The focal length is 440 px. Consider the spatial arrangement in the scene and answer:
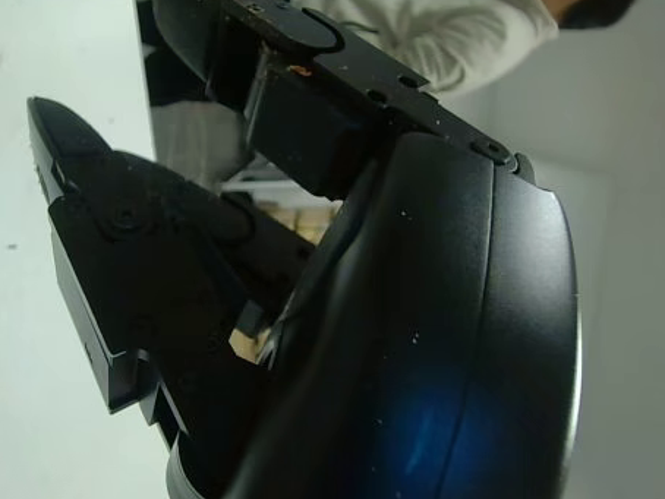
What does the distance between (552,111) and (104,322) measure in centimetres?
315.8

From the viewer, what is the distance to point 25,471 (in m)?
0.277

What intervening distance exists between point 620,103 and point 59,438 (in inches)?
119.60

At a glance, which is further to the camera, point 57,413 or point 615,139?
point 615,139

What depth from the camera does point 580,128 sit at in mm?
2735

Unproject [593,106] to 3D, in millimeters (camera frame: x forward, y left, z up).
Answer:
(2681, -1448, 809)

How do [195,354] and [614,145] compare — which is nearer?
[195,354]

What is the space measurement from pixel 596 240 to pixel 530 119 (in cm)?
81.1

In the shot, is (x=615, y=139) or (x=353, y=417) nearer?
(x=353, y=417)

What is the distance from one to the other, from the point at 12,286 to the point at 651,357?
3109 millimetres

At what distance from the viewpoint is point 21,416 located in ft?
0.895

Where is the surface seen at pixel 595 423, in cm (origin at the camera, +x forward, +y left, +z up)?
(285.5, -151.6, -101.5)

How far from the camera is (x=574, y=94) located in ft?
8.948

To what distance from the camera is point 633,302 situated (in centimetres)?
268.3

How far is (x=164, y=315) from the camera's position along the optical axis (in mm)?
71

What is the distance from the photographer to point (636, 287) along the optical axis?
8.741 ft

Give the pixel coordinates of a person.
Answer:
[454, 22]

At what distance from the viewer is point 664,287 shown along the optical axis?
2582 millimetres
